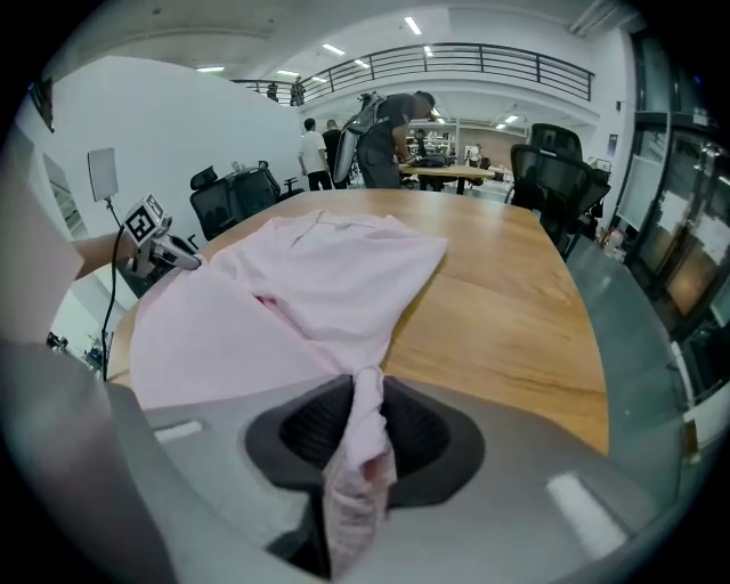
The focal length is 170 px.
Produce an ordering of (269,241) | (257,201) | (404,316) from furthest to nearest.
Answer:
(257,201) > (269,241) > (404,316)

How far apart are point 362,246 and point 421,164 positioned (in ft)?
5.256

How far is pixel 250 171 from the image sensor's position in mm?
1688

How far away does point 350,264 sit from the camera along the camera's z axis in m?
0.240

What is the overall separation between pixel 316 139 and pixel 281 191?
3.802 ft

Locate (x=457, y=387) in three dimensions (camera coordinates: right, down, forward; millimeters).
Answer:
(76, 79, 123)

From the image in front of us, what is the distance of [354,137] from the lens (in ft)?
3.342

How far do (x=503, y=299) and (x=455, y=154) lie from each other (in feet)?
16.699

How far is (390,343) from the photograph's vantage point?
16.3 centimetres

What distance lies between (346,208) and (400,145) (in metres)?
1.180

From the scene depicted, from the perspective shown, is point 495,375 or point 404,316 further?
point 404,316

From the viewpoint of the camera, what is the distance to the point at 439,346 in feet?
0.503

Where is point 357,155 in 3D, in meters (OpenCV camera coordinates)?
(-0.070, -1.071, 1.135)

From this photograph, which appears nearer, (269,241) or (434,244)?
(434,244)

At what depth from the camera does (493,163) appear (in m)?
4.218

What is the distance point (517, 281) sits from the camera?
199mm

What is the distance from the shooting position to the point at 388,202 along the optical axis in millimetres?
476
